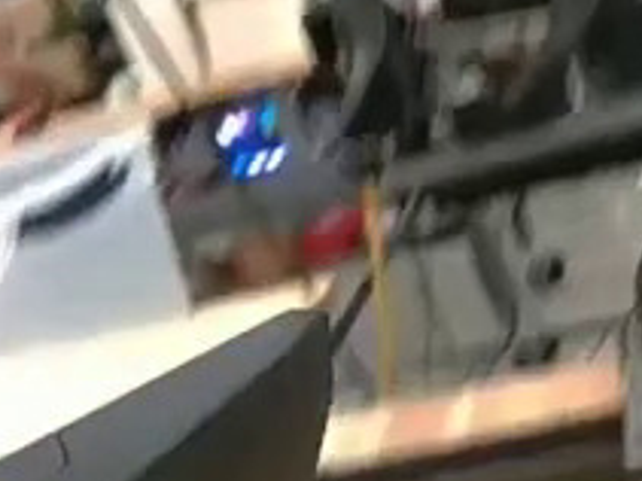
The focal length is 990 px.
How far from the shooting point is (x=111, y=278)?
837 millimetres

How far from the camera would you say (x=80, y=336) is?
814 mm

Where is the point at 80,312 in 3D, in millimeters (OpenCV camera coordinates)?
(-174, 53, 814)

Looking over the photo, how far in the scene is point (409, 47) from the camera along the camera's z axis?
465 millimetres

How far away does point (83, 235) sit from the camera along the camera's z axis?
2.675ft

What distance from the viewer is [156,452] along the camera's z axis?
0.255 ft

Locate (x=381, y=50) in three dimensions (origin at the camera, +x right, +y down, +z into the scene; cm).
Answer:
(2.9, -8.9, 46.5)

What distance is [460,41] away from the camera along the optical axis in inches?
17.83

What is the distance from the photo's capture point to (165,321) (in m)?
0.88

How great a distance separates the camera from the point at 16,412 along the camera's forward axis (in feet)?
2.56

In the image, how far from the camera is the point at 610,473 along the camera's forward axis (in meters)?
0.66
